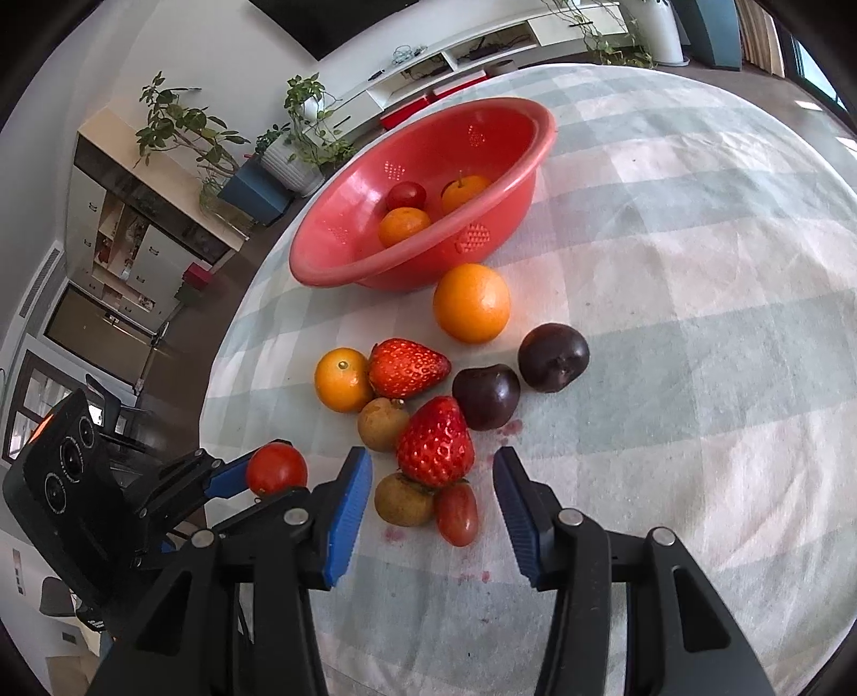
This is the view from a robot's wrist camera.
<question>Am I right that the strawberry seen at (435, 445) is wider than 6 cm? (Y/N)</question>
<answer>N</answer>
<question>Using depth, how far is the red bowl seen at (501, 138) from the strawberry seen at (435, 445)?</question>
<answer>21.6 cm</answer>
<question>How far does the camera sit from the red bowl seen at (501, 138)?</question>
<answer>19.2 cm</answer>
